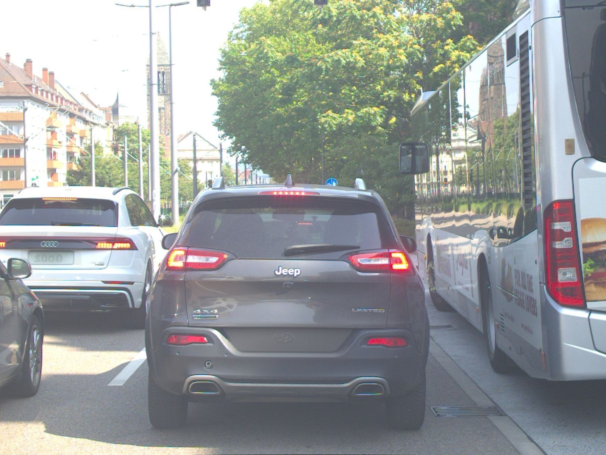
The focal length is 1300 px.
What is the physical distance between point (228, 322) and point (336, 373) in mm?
727

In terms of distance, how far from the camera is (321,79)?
65.9 m

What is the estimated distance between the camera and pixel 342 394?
25.7ft

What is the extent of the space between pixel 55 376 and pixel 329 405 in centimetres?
381

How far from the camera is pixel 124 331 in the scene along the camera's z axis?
1489 cm

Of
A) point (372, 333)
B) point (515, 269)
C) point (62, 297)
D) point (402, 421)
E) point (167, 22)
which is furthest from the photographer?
point (167, 22)

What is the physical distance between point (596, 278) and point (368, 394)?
1592 millimetres

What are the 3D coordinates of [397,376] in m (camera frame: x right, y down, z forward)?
(0.57, 0.89, 7.84)

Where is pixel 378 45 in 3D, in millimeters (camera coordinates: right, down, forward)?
(3700, -8893, 63796)

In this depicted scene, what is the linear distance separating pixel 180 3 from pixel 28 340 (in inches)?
1497

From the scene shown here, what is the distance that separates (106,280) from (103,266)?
16cm

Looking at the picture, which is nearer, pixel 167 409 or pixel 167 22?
pixel 167 409

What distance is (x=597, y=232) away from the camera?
8068 mm

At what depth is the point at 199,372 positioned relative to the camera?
7.83m

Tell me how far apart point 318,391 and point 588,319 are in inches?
69.0

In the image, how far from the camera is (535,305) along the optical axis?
829 cm

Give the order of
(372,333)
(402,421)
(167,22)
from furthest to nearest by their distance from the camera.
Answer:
1. (167,22)
2. (402,421)
3. (372,333)

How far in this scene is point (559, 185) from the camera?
8.12 meters

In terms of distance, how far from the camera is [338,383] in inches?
310

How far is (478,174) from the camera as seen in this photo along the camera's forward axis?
7.97 m

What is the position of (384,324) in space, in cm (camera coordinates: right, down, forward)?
(49, 58, 788)

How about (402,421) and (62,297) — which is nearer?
(402,421)

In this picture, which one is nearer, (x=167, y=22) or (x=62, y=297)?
(x=62, y=297)
